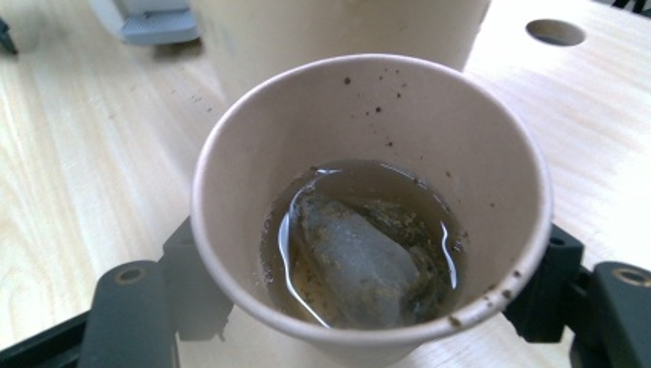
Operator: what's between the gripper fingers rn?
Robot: A paper cup with some brownish liquid and a soaked bag in it.
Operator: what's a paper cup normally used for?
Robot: holding drinks
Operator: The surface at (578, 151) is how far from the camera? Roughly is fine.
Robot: 22 cm
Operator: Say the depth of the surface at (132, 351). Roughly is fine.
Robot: 5 cm
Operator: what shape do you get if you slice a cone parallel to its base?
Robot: You get a circle, assuming it's a right circular cone.
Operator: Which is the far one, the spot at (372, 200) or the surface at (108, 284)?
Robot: the spot at (372, 200)
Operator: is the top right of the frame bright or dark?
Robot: bright, nearly washed out
